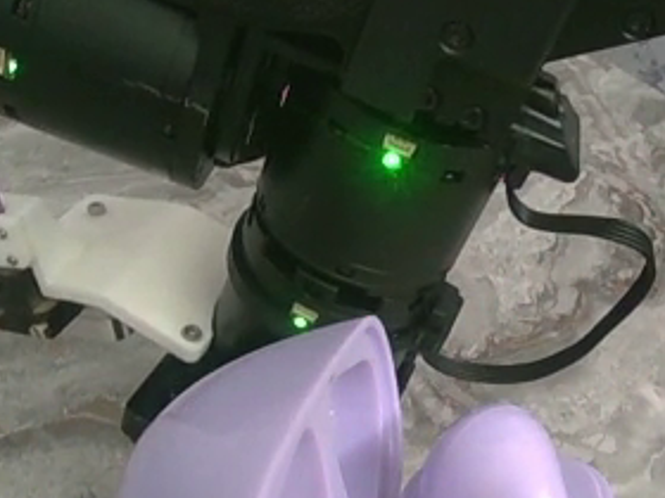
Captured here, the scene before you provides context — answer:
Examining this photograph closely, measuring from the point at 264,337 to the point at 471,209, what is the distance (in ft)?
0.224

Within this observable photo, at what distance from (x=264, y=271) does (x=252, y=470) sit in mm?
189

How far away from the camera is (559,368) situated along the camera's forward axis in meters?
0.440

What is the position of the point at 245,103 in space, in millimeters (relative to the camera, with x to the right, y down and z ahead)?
(-19, -33, 222)

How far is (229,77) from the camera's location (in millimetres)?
216

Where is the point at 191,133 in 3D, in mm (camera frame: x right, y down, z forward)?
(-31, -25, 219)

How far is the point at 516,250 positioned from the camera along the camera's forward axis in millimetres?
507

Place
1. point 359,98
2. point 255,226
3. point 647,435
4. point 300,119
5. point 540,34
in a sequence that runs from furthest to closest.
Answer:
point 647,435
point 255,226
point 300,119
point 359,98
point 540,34

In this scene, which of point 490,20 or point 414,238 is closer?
point 490,20

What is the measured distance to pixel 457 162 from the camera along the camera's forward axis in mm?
212

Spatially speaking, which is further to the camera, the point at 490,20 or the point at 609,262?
the point at 609,262

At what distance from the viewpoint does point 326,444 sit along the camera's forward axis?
77 mm

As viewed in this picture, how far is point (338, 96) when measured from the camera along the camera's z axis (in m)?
0.209

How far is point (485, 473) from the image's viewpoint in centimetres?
7.7

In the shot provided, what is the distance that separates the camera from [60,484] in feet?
1.177

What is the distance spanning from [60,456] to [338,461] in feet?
1.022

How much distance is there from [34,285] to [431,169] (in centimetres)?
13.8

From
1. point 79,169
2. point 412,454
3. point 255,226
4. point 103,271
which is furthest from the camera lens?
point 79,169

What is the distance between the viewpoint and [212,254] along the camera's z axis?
0.992 feet

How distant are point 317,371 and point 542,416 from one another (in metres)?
0.363

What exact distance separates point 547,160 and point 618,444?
0.773ft

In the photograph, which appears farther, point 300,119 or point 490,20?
point 300,119

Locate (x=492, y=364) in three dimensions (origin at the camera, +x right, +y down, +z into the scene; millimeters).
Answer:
(76, 54, 434)
